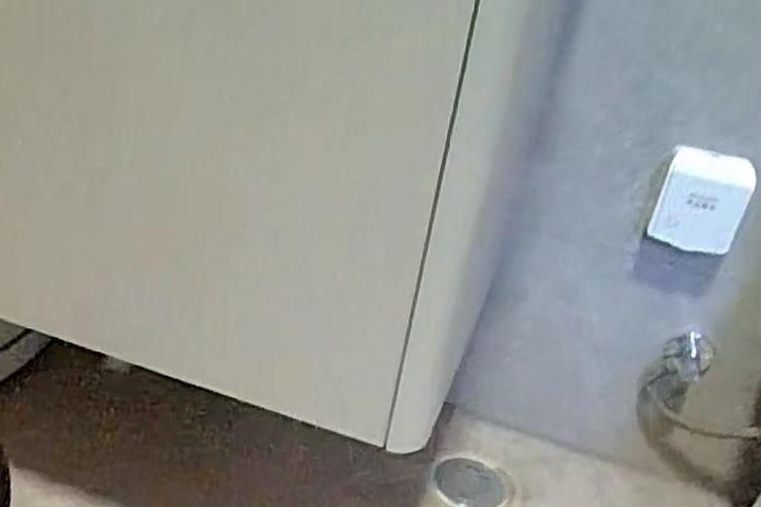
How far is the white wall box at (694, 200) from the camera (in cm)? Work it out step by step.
Edges: (720, 153), (685, 251)
Real span ≈ 12.5 cm
Span in the image = sqrt((720 - 685)^2 + (251 - 153)^2) = 104 px
Focal length ≈ 770 px
Depth = focal length * real span / span in the image = 770 * 12.5 / 104 = 92.5 cm
